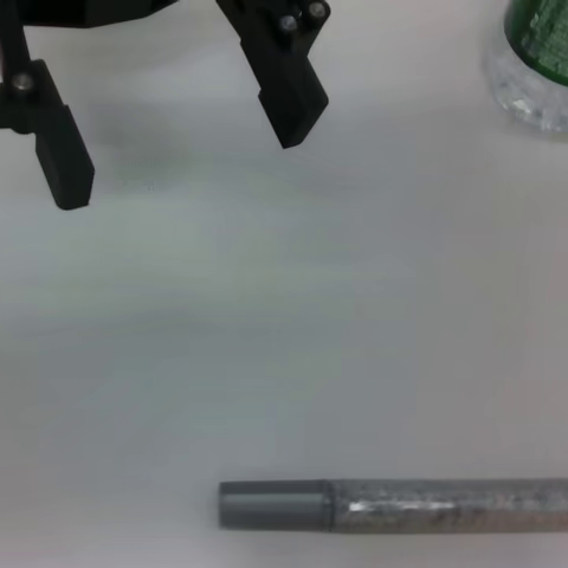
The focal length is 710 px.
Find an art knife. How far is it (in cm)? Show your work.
Pixel: (402, 505)
Endpoints: (392, 479), (393, 532)
Size in the image = √((393 − 392)² + (532 − 479)²) = 53 px
Real size ≈ 1.5 cm
Depth = focal length × real size ÷ size in the image = 710 × 1.5 ÷ 53 = 20.1 cm
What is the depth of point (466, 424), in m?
0.227
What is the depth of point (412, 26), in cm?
30.6
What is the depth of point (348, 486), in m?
0.208
